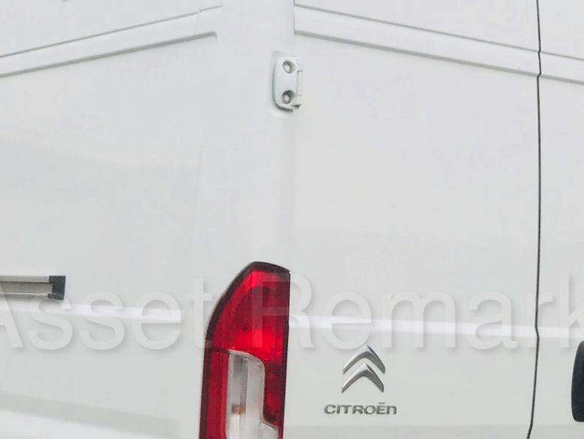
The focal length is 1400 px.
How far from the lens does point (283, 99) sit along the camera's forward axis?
11.3ft

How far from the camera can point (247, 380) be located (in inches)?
134

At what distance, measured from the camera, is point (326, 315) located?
3535 mm

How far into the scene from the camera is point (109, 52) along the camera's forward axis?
3895 millimetres

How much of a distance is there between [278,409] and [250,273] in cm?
34

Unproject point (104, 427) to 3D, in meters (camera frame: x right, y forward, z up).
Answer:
(-0.50, 3.70, -0.56)

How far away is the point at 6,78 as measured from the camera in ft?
14.1

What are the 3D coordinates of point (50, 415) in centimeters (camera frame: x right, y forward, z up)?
(-68, 391, -55)

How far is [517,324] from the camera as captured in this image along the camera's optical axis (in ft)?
12.9

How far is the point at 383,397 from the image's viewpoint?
3623 millimetres

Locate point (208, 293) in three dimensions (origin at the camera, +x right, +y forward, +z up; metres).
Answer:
(-0.20, 3.42, -0.18)

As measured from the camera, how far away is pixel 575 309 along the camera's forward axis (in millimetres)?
4052

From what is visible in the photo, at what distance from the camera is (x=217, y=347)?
338cm
